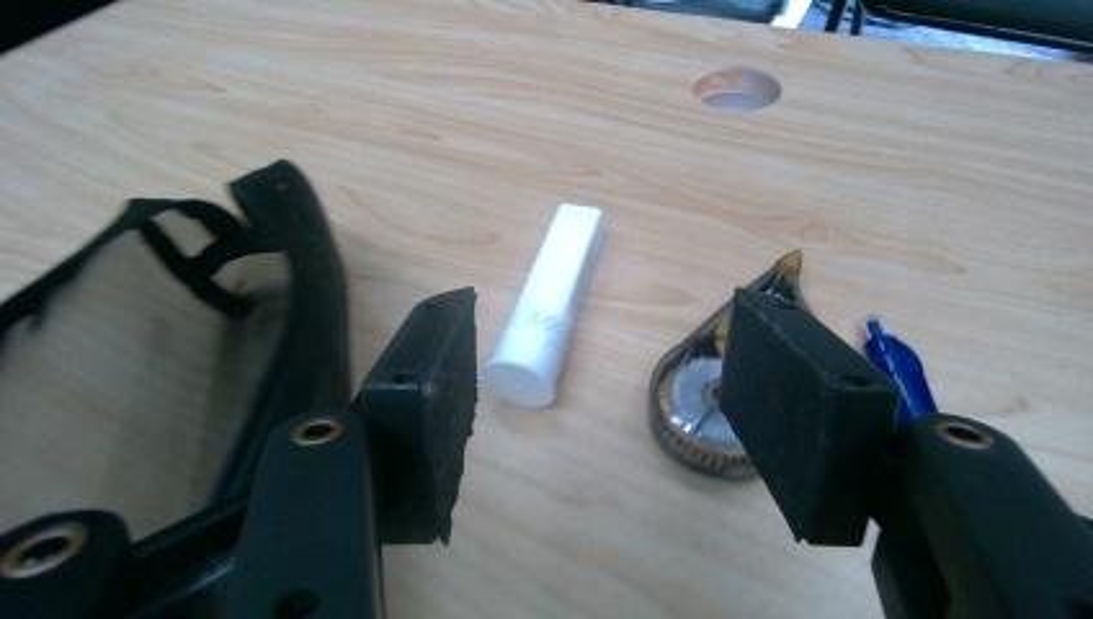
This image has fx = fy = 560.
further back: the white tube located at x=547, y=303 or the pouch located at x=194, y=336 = the pouch
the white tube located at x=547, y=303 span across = 2.2 cm
